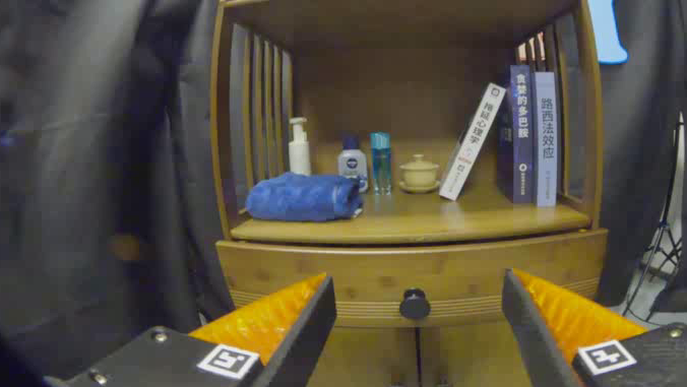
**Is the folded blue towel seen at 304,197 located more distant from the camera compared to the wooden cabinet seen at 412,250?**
yes

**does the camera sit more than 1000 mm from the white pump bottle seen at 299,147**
no

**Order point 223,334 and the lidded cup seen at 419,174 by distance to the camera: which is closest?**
Point 223,334, I think.

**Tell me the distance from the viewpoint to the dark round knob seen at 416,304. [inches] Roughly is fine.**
15 in from the camera.

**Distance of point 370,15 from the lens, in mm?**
About 466 mm from the camera.

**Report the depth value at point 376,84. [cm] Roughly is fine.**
Looks like 72 cm.

